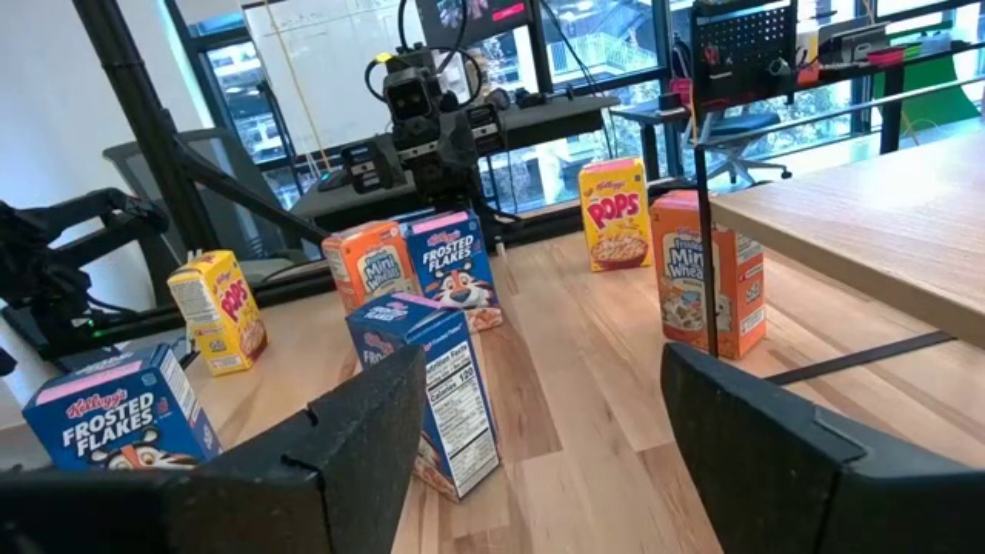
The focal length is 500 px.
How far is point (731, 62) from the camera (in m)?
2.150
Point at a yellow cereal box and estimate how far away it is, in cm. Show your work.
Location: (210, 290)
Edge pixels: (195, 259), (248, 369)
Size in pixels = sqrt((248 - 195)^2 + (369 - 259)^2) = 122 px
Physical size ≈ 13.3 cm
Distance = focal length * physical size / size in pixels = 500 * 13.3 / 122 = 54.5 cm
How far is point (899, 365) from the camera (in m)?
0.348
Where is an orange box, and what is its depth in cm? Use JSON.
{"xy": [736, 253], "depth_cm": 35.6}
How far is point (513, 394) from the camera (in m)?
0.415
